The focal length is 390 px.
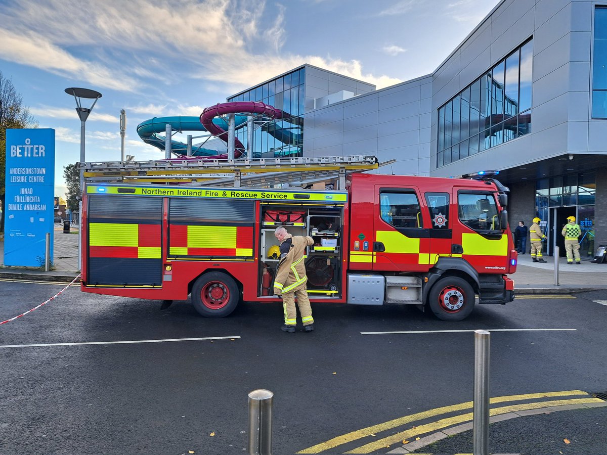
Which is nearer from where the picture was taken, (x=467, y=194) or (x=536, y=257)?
(x=467, y=194)

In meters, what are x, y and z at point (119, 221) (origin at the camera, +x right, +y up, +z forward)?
(-3.24, 0.11, 6.79)

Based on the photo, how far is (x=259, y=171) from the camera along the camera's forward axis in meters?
8.45

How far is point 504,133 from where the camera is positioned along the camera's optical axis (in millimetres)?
16672

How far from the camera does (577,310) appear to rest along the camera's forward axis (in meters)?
7.98

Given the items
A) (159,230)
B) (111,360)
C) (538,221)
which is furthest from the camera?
(538,221)

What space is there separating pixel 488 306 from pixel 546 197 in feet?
41.5

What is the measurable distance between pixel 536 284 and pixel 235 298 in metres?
8.22

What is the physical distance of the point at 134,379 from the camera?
167 inches

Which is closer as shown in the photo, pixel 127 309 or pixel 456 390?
pixel 456 390

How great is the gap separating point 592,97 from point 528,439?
13662 millimetres

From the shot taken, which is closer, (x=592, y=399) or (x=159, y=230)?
(x=592, y=399)

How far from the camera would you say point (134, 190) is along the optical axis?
6812mm

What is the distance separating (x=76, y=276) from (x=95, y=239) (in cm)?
488

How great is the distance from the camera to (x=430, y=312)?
746 cm

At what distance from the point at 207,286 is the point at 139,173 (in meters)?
3.63

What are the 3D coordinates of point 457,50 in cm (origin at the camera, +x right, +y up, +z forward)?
(841, 965, 2111)

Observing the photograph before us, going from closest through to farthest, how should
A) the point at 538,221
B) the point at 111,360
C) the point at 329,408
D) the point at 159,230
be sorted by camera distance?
the point at 329,408 → the point at 111,360 → the point at 159,230 → the point at 538,221

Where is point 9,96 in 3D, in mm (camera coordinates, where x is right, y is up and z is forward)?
(-20177, 8985, 26562)

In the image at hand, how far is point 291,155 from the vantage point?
35250 millimetres

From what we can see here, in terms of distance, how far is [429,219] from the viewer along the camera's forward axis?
22.8 feet

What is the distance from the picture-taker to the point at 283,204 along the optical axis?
22.8 feet

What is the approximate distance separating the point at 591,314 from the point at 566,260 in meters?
10.0
